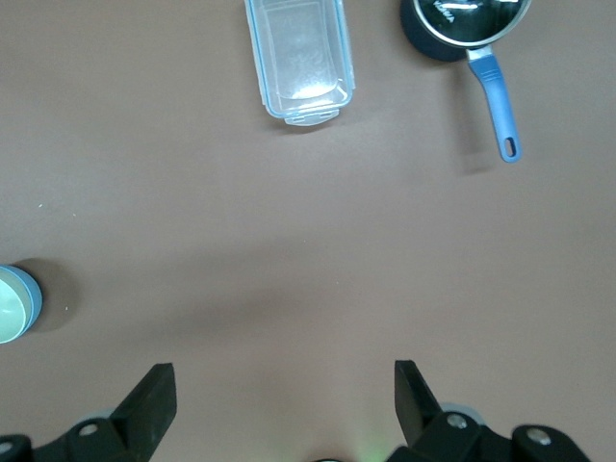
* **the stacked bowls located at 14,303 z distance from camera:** 23.2 inches.
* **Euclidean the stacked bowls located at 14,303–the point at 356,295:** 22.0 inches.
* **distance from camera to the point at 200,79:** 24.0 inches.
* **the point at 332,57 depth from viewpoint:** 21.5 inches.
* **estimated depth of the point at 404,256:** 25.8 inches.
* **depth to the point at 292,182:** 25.0 inches.
